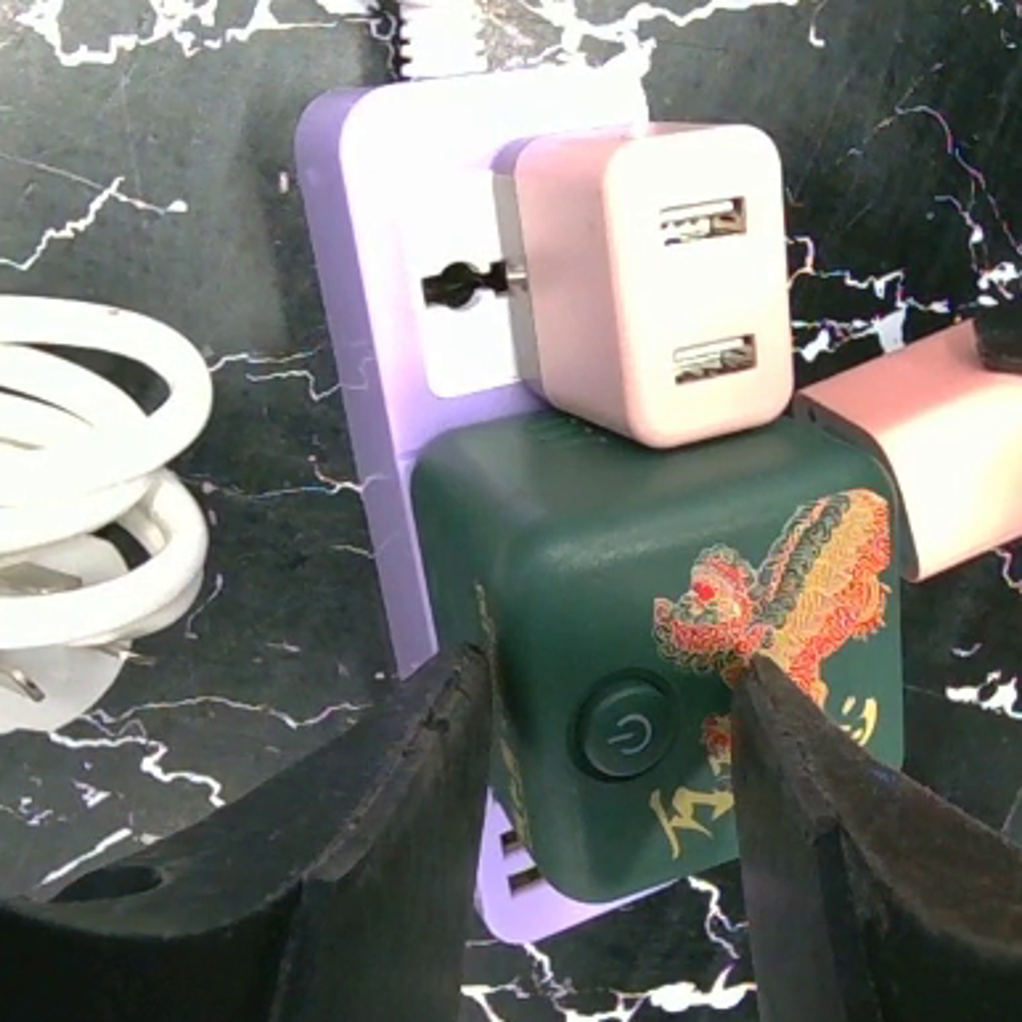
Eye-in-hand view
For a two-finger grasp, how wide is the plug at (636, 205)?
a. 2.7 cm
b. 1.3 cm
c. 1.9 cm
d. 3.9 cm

d. 3.9 cm

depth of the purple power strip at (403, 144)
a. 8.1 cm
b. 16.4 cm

b. 16.4 cm

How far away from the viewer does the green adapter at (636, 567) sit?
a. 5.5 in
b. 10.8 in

a. 5.5 in

